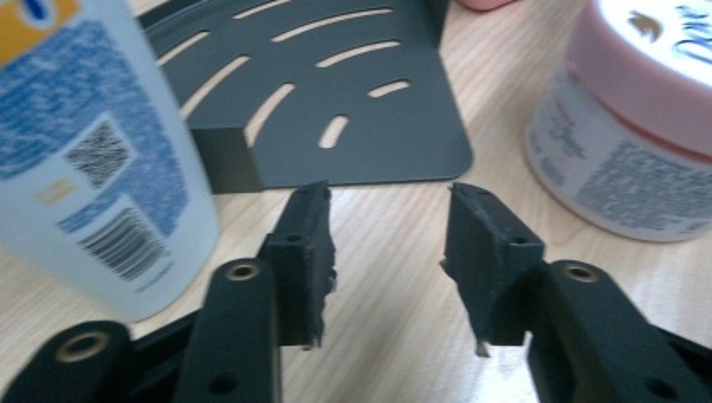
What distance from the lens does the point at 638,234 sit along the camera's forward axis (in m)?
0.148

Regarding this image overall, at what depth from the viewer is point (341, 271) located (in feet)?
0.471

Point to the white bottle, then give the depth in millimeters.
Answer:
(91,160), 84 millimeters

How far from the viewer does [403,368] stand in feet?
0.407

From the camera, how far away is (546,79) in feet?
0.702

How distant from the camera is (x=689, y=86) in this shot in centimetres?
10.5

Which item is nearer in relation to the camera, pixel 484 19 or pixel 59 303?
pixel 59 303

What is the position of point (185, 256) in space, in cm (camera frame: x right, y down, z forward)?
(-6.1, 1.9, 12.9)

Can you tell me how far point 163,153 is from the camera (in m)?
0.107

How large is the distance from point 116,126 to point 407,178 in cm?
11.5

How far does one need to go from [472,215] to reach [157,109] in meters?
0.090

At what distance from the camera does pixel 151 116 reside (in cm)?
10.0

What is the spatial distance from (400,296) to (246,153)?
0.082m

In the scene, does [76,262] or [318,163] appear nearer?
[76,262]

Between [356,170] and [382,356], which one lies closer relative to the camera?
[382,356]

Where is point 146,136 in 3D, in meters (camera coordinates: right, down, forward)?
(-0.057, -0.018, 0.099)

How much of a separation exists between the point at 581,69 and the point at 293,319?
13.2cm

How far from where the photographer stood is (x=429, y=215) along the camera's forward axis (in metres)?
0.159
